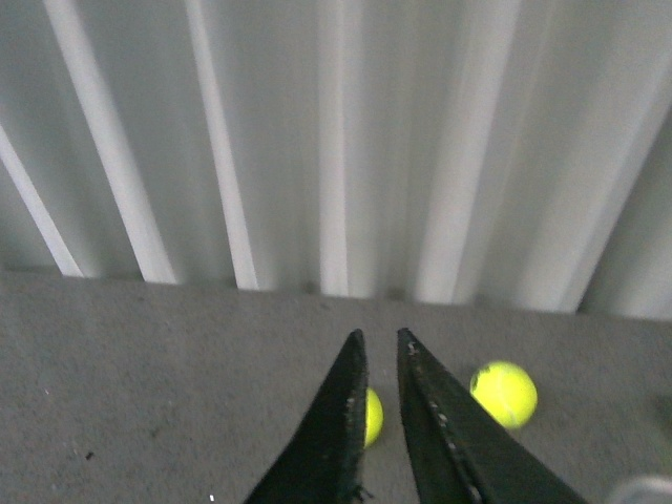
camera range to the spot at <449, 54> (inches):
17.6
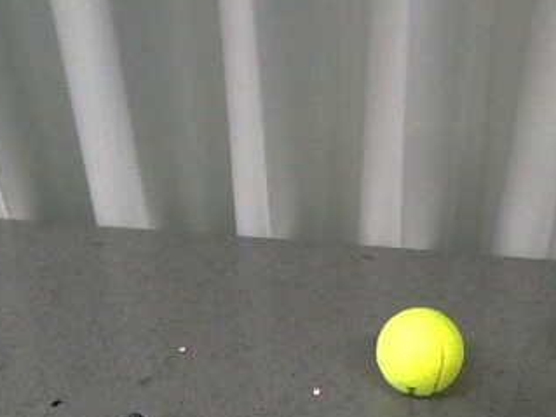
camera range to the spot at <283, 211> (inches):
29.7
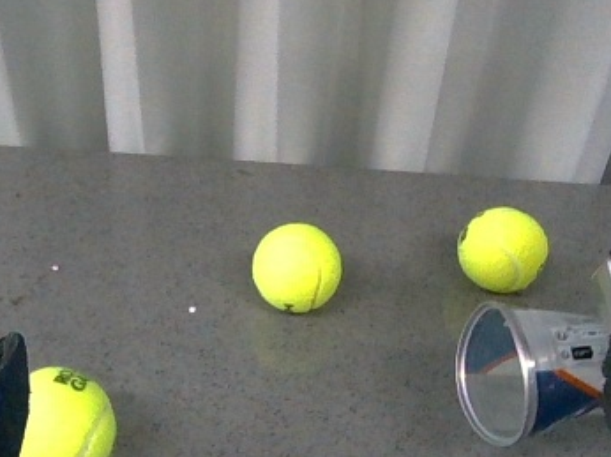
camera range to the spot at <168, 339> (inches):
19.7
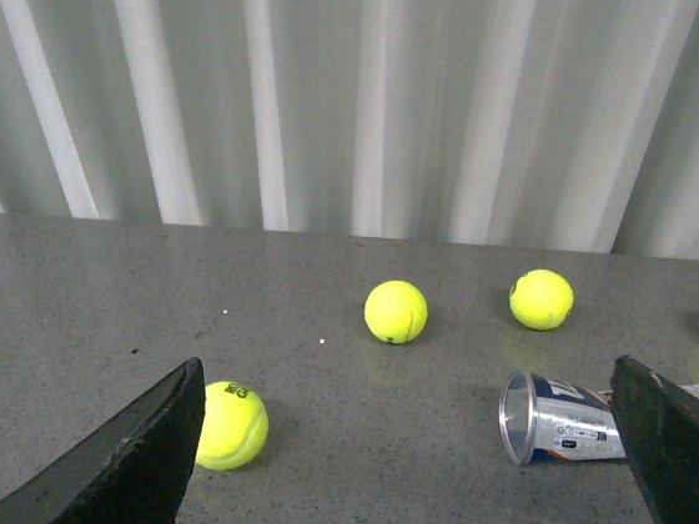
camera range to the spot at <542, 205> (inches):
28.5
